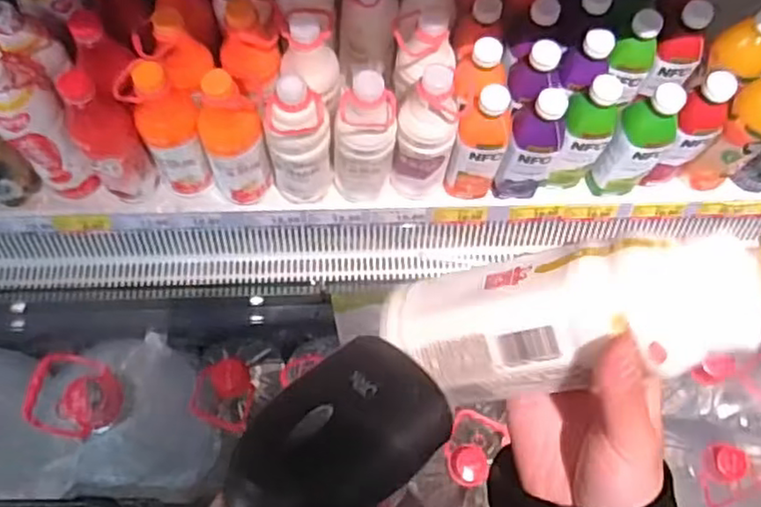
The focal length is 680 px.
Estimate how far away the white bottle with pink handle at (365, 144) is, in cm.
101.3
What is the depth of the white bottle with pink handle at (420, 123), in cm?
101.0
